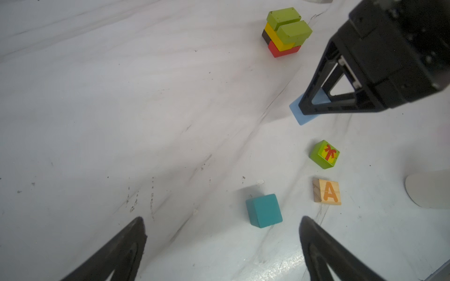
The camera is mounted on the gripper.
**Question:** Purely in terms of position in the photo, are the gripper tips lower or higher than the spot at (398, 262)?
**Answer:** In the photo, the gripper tips appear higher than the spot at (398, 262).

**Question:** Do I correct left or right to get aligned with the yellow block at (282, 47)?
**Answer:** From the hand's current position, the yellow block at (282, 47) is to the right.

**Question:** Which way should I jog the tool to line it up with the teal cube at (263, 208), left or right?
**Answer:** In this image, the teal cube at (263, 208) sits on the gripper's right.

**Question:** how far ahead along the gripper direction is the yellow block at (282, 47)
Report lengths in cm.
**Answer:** The forward offset of the yellow block at (282, 47) from the gripper's fingertips along the approach axis is 27 cm.

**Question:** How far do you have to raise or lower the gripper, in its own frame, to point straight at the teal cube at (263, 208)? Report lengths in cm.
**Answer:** In the end effector's frame, the vertical correction needed to align with the teal cube at (263, 208) is 6 cm down.

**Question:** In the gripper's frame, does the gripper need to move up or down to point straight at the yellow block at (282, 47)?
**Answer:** To aim directly at the yellow block at (282, 47), the end effector must shift, in its own frame, up.

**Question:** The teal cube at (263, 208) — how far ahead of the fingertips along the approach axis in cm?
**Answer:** The forward offset of the teal cube at (263, 208) from the gripper's fingertips along the approach axis is 7 cm.

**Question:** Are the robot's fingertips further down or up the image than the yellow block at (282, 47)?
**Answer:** In the image, the robot's fingertips appear further down.

